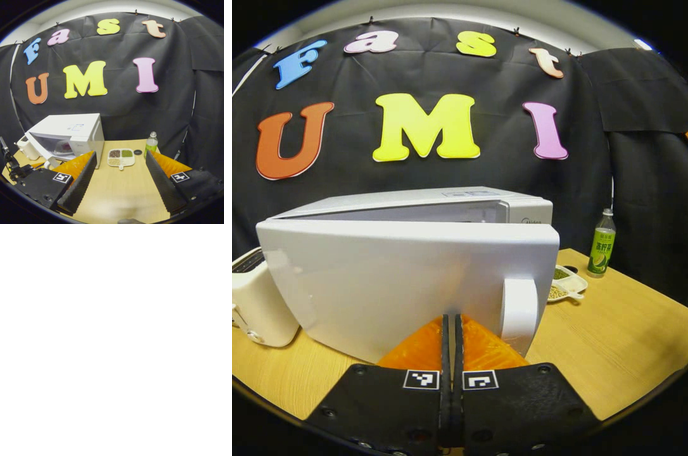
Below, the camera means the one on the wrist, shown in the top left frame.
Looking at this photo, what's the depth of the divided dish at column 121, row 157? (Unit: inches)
21.4 in from the camera.
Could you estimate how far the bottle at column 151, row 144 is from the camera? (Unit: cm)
Around 44.5 cm.
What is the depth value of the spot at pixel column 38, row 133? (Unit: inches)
16.9 in.
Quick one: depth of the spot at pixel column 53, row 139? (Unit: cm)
Close to 64.3 cm.
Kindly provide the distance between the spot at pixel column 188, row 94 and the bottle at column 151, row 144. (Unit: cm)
About 61.0 cm apart.
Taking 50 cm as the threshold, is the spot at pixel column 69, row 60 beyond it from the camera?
yes
